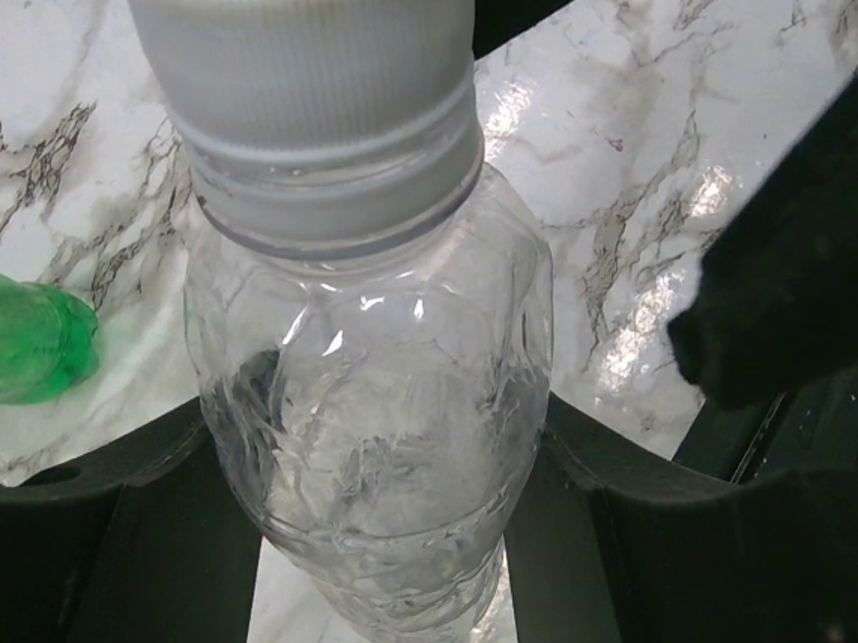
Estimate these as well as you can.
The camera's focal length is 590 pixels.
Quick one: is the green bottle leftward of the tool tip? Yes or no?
Yes
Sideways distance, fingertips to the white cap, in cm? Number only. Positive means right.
-0.4
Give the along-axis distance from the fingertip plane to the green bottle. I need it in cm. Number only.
5.7
